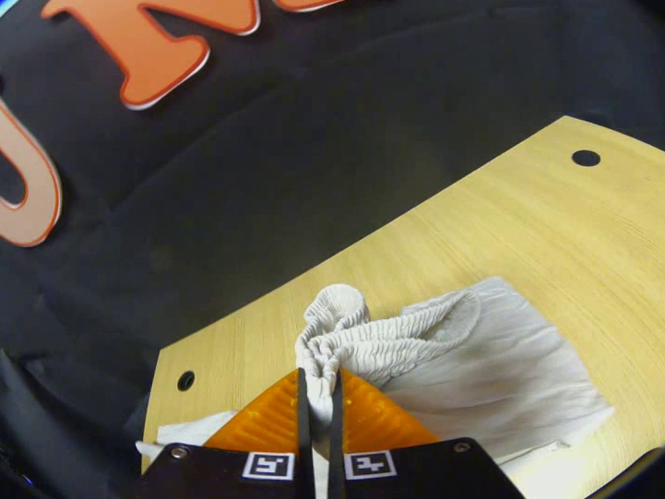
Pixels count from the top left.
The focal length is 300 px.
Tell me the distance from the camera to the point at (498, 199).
410 mm
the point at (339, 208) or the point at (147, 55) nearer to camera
the point at (147, 55)
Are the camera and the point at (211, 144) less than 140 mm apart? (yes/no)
no
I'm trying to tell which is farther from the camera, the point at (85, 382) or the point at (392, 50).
the point at (85, 382)
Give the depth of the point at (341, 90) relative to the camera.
292 mm
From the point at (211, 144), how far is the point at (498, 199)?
418 mm
